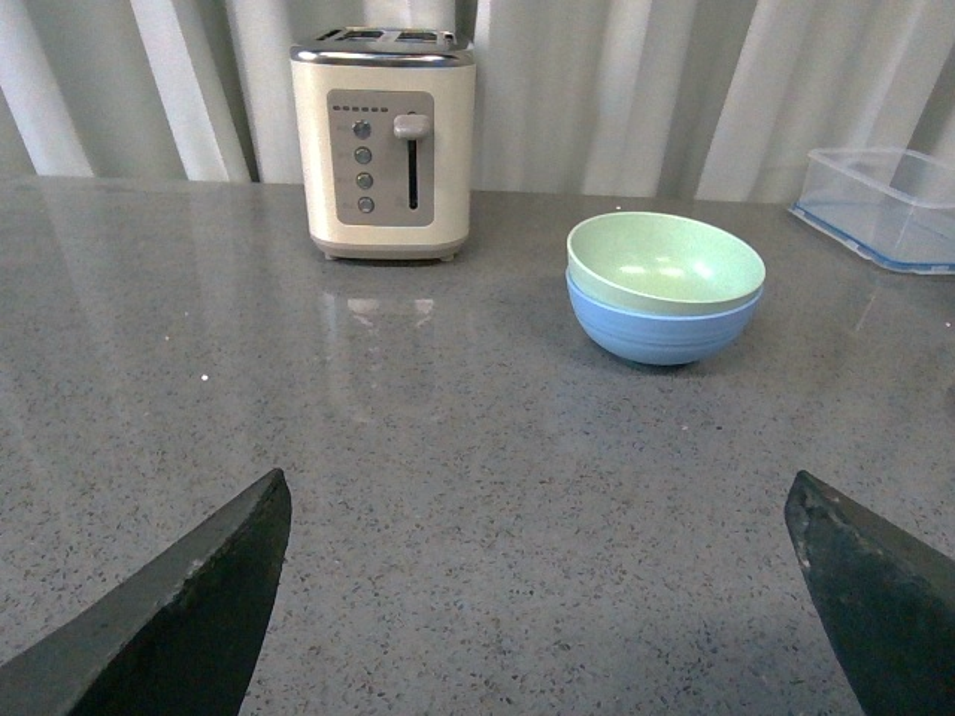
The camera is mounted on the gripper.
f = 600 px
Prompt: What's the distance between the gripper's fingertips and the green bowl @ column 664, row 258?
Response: roughly 0.428 m

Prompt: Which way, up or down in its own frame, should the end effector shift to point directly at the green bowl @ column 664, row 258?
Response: down

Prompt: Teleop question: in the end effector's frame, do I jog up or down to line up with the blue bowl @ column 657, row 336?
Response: down

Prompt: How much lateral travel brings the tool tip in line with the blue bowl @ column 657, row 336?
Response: 0.109 m to the right

